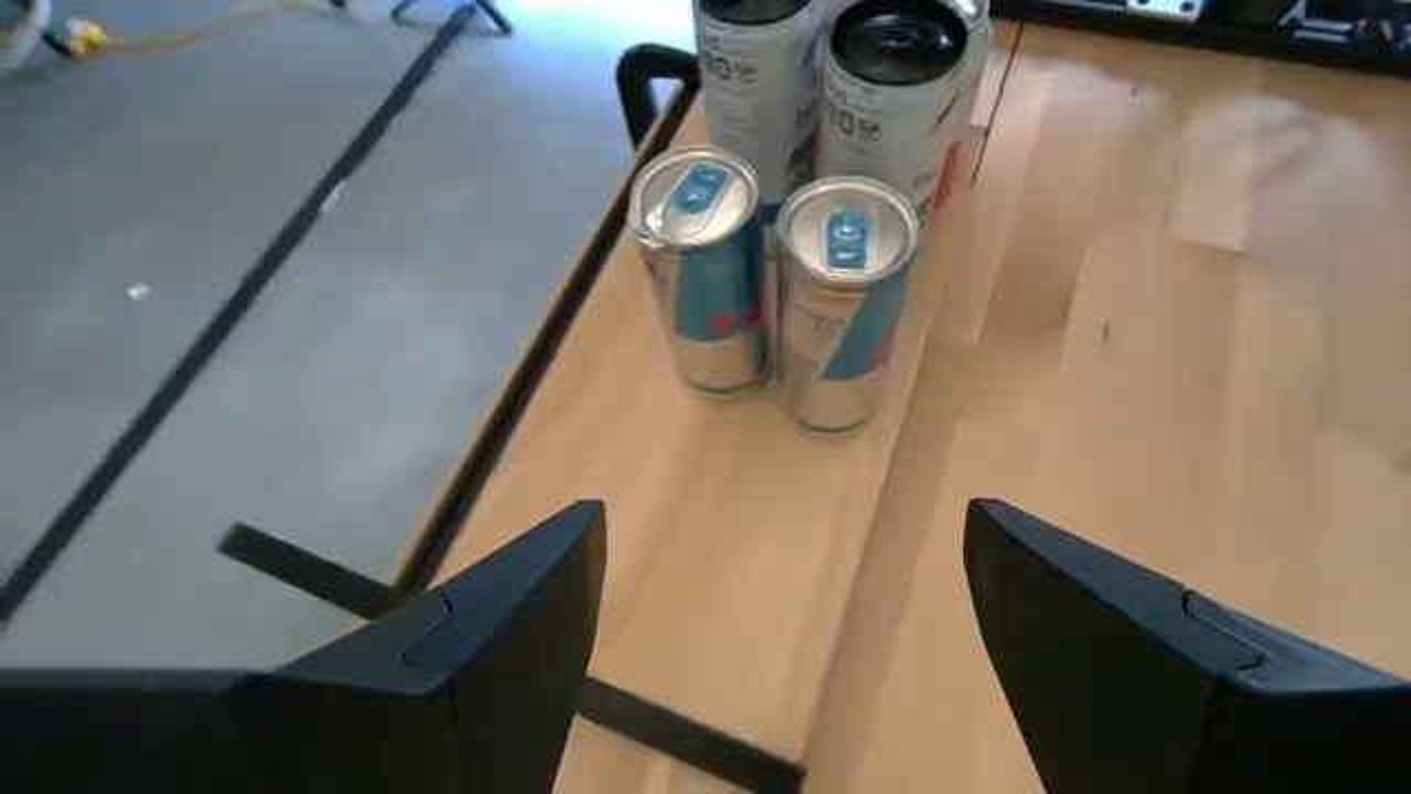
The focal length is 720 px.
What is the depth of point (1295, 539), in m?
0.369
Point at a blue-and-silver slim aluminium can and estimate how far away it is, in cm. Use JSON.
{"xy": [693, 208], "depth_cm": 28.3}
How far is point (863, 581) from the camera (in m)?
0.380
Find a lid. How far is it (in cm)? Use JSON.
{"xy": [849, 228], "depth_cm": 26.9}
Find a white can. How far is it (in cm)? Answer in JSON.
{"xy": [761, 34], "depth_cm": 30.1}
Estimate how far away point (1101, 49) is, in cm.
54.9
